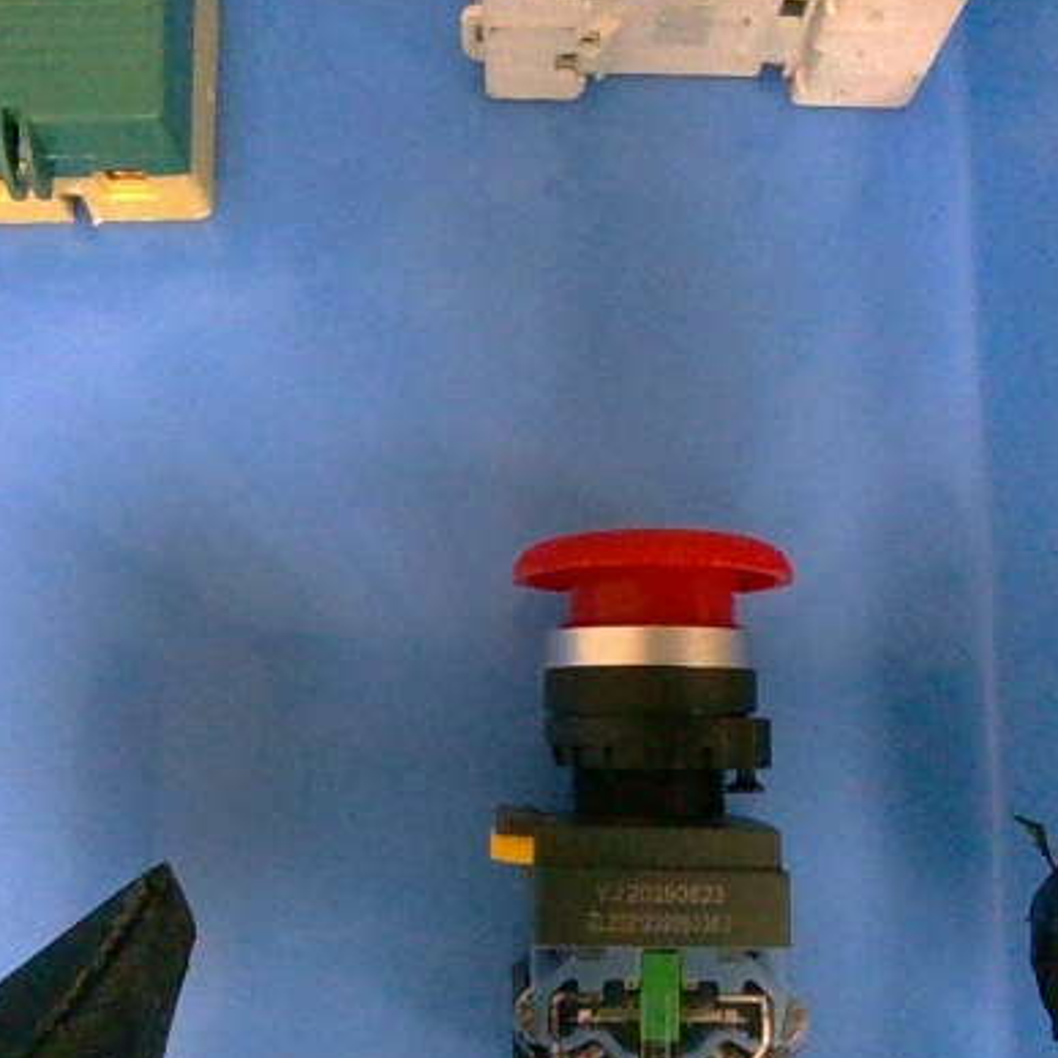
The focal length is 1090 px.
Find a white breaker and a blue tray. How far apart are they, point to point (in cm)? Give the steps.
White breaker: pixel (718, 34), depth ≈ 17.5 cm
Blue tray: pixel (186, 666), depth ≈ 17.0 cm
Gap in the image plane ≈ 13.3 cm
Depth gap = 17.5 − 17.0 = 0.5 cm
Distance = √(gap in the image plane² + depth gap²) = √(13.3² + 0.5²) = 13.3 cm
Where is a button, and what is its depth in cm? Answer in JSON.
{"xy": [650, 830], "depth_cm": 13.4}
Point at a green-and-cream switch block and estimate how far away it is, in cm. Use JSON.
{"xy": [36, 94], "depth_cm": 15.0}
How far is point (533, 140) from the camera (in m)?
0.183
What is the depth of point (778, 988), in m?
0.133
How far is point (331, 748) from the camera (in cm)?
16.8
